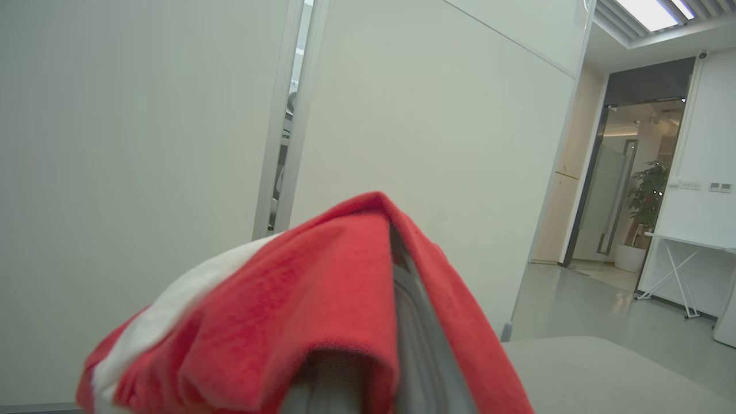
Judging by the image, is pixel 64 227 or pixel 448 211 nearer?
pixel 64 227

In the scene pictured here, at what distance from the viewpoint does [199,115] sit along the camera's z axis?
0.60 meters

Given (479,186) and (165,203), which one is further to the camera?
(479,186)

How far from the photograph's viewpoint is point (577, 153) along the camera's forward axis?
11.052ft

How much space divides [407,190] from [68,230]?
0.78m

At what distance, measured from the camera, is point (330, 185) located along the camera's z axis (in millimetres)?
732

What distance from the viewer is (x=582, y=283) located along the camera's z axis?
2817mm

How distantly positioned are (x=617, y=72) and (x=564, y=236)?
2129mm

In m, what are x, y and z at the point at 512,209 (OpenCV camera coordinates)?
(0.512, 0.011, 0.994)

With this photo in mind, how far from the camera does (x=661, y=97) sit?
2942mm

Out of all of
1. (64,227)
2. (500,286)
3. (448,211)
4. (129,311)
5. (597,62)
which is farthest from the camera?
(597,62)

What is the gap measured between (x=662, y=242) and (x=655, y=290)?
1.478 ft

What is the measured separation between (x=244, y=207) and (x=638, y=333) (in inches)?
97.20

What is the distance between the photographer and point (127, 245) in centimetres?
58.4

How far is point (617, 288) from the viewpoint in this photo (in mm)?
2834

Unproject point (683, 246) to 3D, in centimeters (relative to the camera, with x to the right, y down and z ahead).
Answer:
(279.9, 35.7, 235.8)

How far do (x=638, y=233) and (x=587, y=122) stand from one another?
1.66 metres

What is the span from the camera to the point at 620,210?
3669mm

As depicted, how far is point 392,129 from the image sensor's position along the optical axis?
0.77 metres

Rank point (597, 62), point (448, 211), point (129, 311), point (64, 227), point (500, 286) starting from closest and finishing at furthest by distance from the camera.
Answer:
point (64, 227) → point (129, 311) → point (448, 211) → point (500, 286) → point (597, 62)

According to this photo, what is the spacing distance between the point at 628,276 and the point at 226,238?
4.22 metres

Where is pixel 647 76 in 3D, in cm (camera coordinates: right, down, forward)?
(319.9, -148.4, 305.1)

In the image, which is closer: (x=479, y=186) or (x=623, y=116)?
(x=479, y=186)
